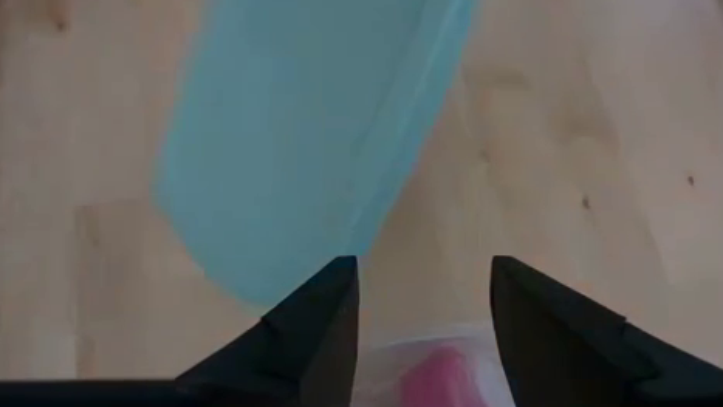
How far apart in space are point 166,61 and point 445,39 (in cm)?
24.9

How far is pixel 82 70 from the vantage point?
334 millimetres

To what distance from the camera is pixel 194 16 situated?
0.34m

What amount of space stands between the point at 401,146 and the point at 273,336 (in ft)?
0.30

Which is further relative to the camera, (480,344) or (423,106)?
(480,344)

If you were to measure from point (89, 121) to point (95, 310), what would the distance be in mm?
121

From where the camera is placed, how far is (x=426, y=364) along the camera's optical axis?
24.3 centimetres

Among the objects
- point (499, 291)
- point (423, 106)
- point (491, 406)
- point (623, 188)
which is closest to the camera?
point (499, 291)

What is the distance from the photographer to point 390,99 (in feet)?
0.50

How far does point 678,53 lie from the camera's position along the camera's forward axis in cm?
33.4

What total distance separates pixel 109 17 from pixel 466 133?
10.09 inches

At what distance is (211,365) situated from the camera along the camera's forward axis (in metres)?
0.06

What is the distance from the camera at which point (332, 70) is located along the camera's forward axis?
0.17m

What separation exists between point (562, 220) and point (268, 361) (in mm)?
275

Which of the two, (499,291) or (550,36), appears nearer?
(499,291)

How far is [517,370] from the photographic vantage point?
87mm

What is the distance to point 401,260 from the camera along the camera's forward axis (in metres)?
0.30

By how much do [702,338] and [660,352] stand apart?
27.5 centimetres

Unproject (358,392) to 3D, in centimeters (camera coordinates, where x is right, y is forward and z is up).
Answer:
(-0.2, 27.7, -10.3)

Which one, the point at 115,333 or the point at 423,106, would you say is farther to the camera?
the point at 115,333

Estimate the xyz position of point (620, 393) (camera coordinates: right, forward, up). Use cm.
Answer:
(3.0, 5.8, -2.2)

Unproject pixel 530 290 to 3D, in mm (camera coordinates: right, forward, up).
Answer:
(29, 84, -15)

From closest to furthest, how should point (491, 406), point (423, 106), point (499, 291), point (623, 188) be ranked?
point (499, 291) < point (423, 106) < point (491, 406) < point (623, 188)
